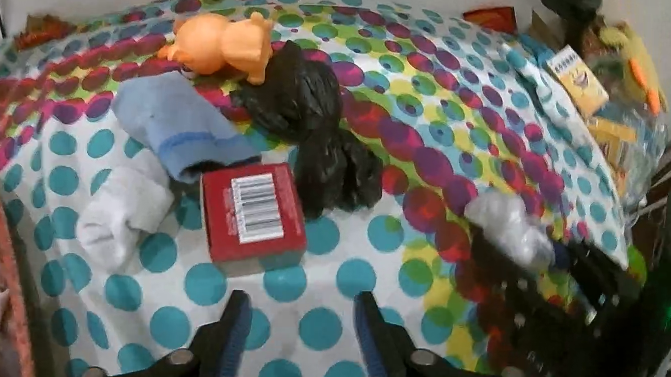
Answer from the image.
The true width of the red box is 1.8in.
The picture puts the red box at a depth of 5.3in.
